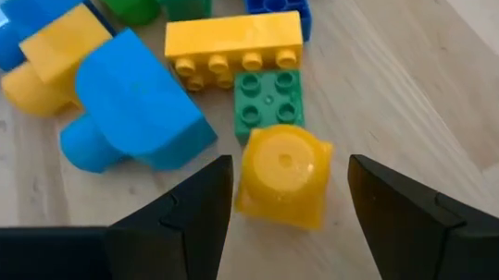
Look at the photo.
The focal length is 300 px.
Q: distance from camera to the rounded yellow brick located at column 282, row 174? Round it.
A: Close to 9 cm.
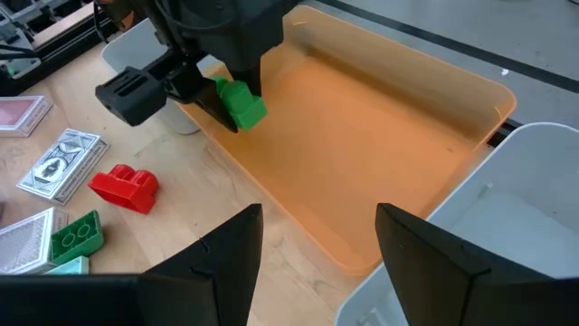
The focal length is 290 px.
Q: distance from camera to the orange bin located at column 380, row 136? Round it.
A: Close to 29 cm.
